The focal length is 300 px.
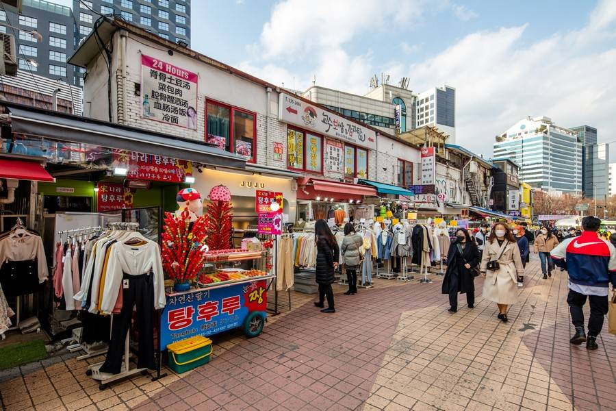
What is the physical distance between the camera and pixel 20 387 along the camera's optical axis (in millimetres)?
3588

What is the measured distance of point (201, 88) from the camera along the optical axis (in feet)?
30.8

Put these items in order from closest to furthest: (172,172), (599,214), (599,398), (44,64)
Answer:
(599,398)
(172,172)
(44,64)
(599,214)

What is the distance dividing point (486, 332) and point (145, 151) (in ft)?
23.3

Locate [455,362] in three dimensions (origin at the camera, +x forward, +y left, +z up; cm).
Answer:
(422, -206, -220)

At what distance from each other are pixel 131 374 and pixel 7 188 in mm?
4410

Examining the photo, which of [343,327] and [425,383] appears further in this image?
[343,327]

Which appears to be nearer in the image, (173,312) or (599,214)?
(173,312)

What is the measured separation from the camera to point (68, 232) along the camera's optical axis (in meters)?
5.28

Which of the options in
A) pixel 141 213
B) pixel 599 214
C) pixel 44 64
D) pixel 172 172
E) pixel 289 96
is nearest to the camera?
pixel 141 213

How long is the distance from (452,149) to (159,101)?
2448cm

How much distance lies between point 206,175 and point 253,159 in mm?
2010

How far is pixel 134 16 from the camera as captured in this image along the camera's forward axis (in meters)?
56.5

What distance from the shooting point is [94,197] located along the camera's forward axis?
8.26 metres

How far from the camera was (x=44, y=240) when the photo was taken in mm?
6488

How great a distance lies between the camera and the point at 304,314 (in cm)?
624

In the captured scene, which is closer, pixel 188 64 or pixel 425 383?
pixel 425 383

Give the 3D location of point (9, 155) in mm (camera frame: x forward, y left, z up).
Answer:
(4930, 4875, 810)

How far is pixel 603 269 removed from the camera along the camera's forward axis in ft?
15.3

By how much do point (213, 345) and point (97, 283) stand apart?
2.01m

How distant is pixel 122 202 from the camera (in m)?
8.25

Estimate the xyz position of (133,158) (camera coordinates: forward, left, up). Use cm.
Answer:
(696, 401, 108)

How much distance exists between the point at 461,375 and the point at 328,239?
3.33 metres
